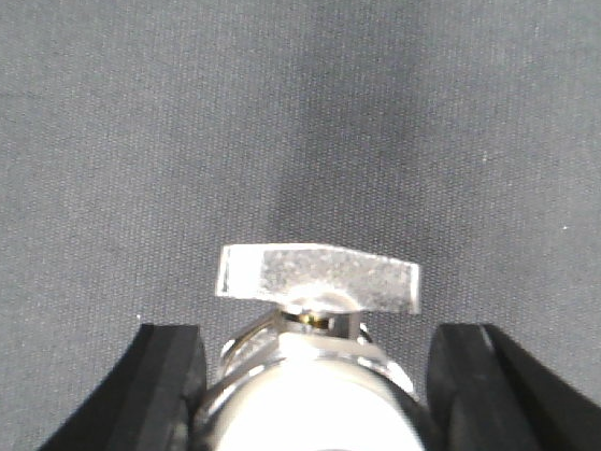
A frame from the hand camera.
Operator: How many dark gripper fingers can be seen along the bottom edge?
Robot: There are two dark gripper fingers.
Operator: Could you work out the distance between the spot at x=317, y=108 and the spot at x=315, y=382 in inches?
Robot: 7.7 in.
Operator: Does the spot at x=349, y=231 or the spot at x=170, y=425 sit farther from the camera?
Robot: The spot at x=349, y=231.
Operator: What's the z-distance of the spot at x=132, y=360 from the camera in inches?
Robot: 3.8 in.
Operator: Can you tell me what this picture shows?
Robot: A shiny silver metal part with a flat bar across its top sits between two dark gripper fingers, above a dark grey textured surface with small pale specks.
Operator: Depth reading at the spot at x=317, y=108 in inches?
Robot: 10.4 in.
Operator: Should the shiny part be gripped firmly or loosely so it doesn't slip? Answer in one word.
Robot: Firmly
